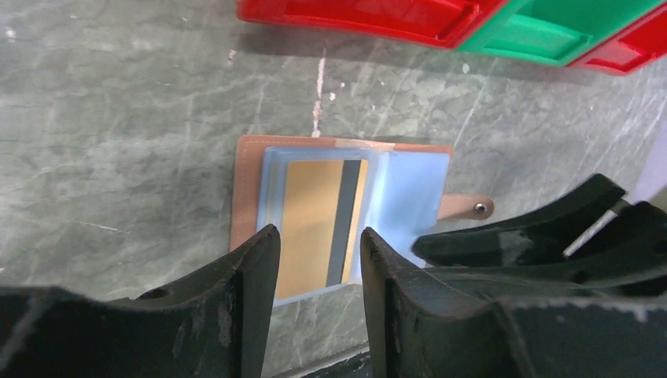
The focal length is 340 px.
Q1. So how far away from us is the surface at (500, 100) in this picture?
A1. Maybe 27.4 cm.

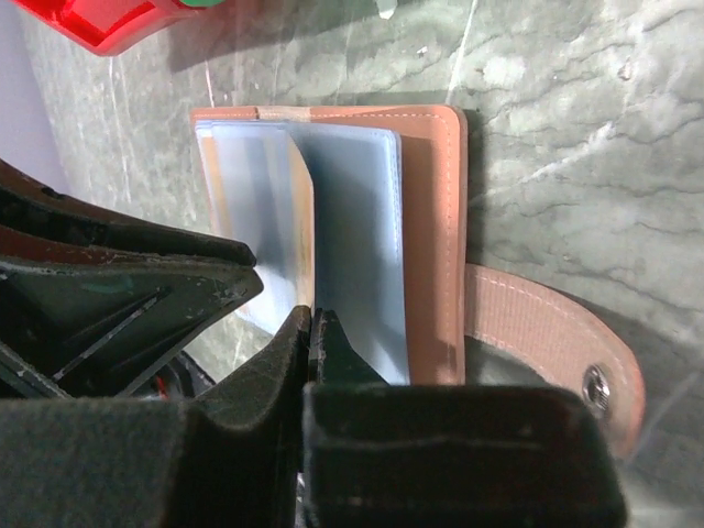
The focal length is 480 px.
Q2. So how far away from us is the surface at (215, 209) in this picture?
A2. Maybe 22.3 cm.

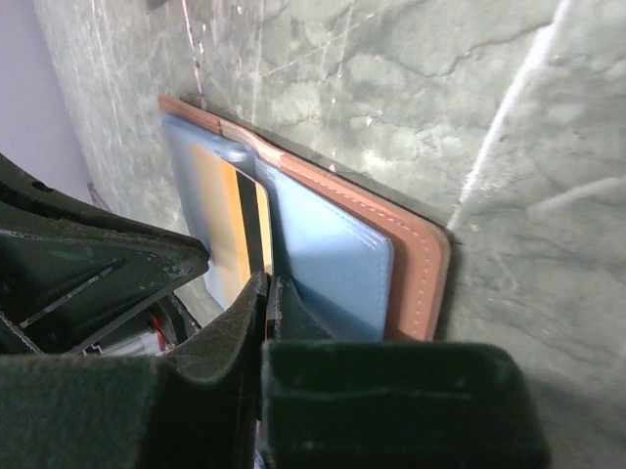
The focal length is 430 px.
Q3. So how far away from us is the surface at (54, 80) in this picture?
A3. Maybe 55.1 cm.

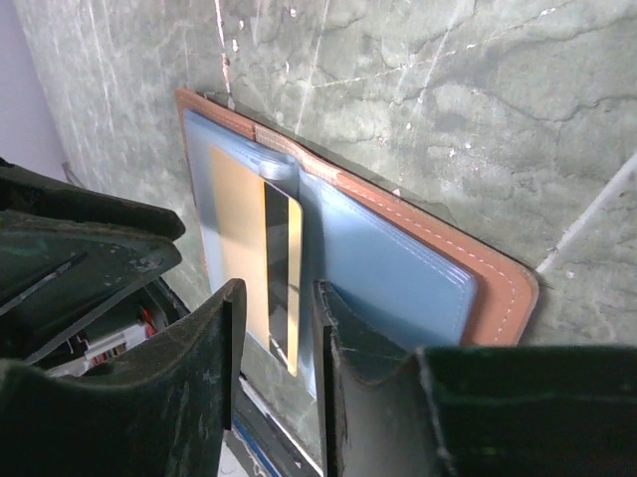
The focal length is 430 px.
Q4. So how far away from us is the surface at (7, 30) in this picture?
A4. Maybe 49.1 cm.

